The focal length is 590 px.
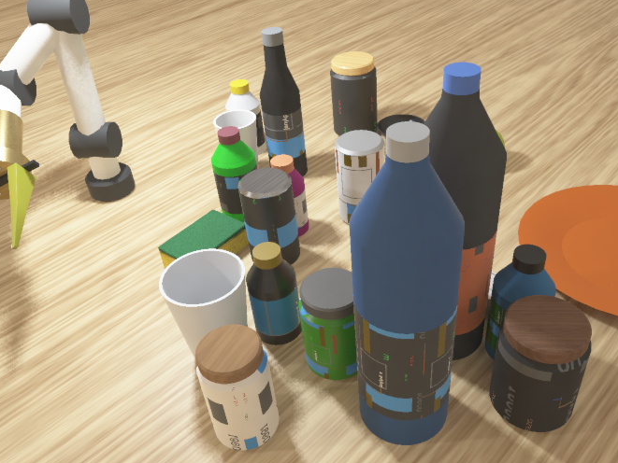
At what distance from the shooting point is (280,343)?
2.214 feet

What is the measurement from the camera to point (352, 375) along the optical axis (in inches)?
24.56

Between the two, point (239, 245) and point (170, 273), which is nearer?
point (170, 273)

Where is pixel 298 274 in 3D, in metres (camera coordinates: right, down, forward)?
(-0.013, 0.056, 0.769)

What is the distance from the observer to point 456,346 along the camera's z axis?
62.4 centimetres

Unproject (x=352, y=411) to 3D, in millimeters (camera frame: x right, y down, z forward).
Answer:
(44, 181, 598)

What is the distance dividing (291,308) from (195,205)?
0.33 m

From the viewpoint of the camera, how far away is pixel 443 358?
50.3cm

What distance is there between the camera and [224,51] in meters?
1.43

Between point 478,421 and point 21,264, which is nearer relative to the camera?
point 478,421

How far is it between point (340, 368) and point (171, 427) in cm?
18.1

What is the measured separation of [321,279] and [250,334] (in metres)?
0.10

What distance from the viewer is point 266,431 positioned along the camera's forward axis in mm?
566

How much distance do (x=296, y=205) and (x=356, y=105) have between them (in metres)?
0.28

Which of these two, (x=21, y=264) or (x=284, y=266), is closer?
(x=284, y=266)

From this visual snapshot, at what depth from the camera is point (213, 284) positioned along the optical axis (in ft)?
2.18

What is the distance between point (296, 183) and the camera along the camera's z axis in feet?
2.59
